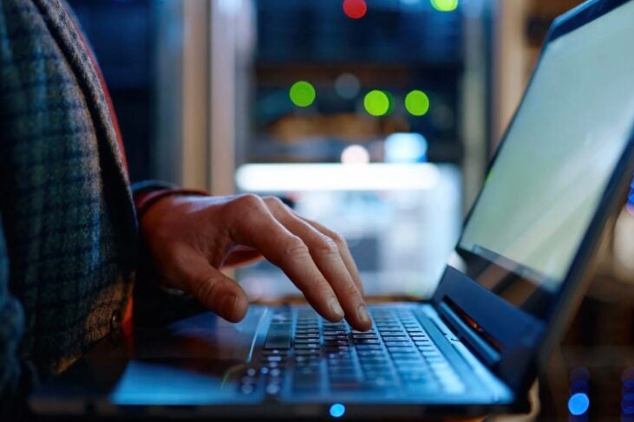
Which lies at a shorter distance from the camera: point (147, 261) or point (54, 203)? -> Going with point (54, 203).
Give the depth of point (26, 63) relative to the camera. Report lengths in cm. -> Somewhere near 42.1 centimetres.
If I'm looking through this camera, how far away is the laptop keyboard (cm)? -> The laptop keyboard sits about 46.4 centimetres away.
In the actual world, the laptop lid @ (572, 159) is how far from the laptop keyboard @ (349, 356) (cm)? -> ~15.0 centimetres
Does the laptop lid sit beyond the 100 centimetres mark from the camera? -> nope
please estimate depth for point (72, 265)
Report lengths in cm. -> Somewhere near 45.6 centimetres.
In the actual world, point (54, 203) is how far from point (147, 261) (cm)? -> Approximately 16.3 centimetres.
